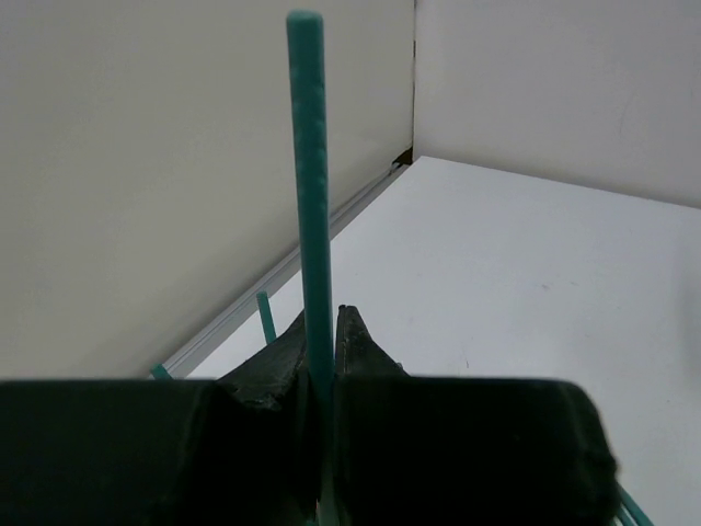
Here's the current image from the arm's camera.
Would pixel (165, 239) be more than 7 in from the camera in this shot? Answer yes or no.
yes
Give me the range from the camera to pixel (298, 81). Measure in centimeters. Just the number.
6.7
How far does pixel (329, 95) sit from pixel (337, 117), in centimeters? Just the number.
4.2
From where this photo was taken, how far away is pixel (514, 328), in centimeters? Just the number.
48.6
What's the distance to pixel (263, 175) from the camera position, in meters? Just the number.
0.537
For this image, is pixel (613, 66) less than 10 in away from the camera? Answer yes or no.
no
